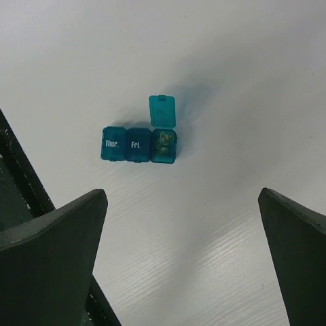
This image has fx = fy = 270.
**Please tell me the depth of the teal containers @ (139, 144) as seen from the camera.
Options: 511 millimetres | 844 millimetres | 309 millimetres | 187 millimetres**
309 millimetres

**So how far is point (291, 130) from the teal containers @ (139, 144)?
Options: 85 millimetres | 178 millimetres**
178 millimetres

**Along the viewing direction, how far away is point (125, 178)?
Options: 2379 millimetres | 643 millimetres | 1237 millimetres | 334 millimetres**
334 millimetres

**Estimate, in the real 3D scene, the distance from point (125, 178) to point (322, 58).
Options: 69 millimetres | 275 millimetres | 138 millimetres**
275 millimetres

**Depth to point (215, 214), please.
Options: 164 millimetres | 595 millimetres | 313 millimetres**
313 millimetres

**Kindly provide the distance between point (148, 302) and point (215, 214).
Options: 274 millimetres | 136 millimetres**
136 millimetres

